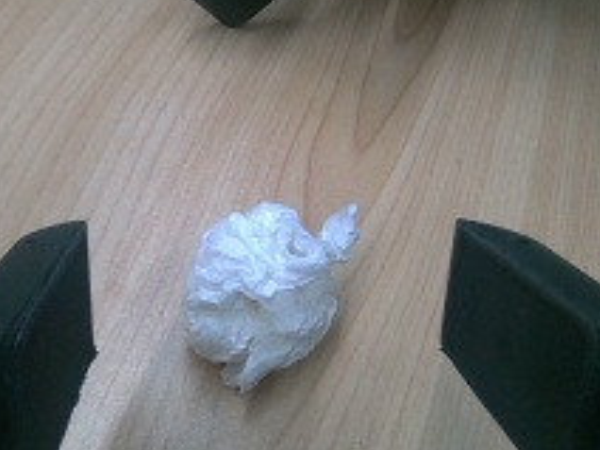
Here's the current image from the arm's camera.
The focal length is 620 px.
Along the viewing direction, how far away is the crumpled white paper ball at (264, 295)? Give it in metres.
Roughly 0.117 metres

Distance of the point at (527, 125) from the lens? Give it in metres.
Roughly 0.193 metres

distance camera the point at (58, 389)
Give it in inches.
Roughly 3.1 inches

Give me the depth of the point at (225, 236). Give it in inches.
Roughly 4.7 inches

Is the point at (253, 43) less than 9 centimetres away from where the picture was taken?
No

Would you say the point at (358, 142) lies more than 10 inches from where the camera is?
No

